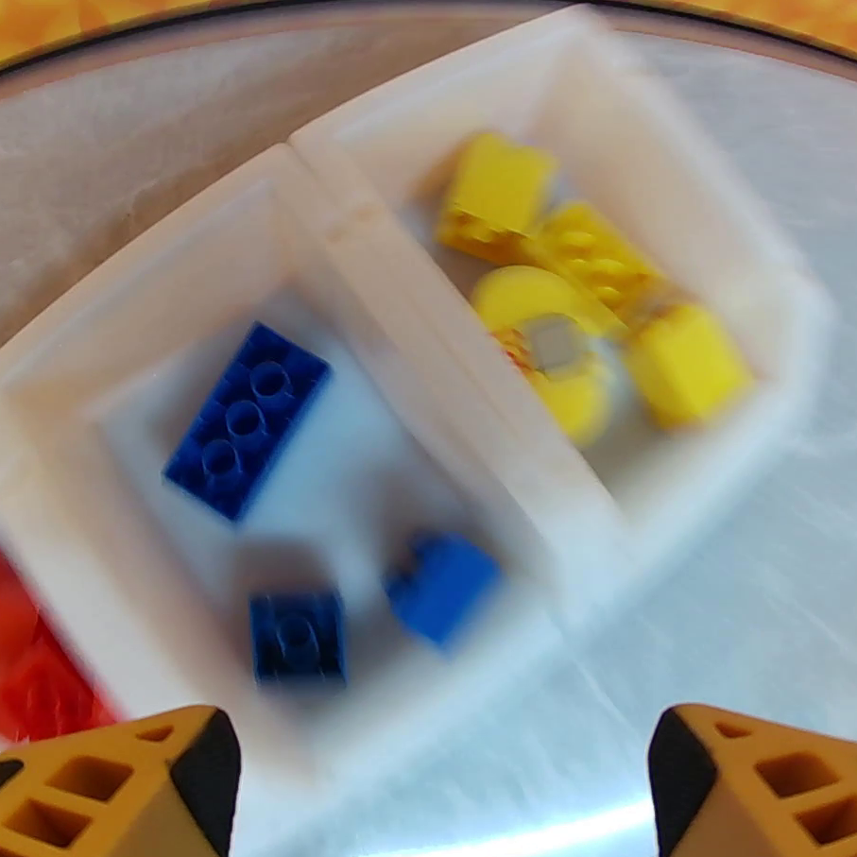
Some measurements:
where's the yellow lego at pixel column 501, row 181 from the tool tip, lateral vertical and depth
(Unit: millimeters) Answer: 39 mm right; 59 mm up; 176 mm forward
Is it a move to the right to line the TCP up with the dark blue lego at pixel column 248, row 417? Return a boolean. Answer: false
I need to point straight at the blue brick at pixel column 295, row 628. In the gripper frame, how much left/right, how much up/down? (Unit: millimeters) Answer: 37 mm left; 75 mm down
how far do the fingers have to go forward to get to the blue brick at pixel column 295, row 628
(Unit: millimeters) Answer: ~90 mm
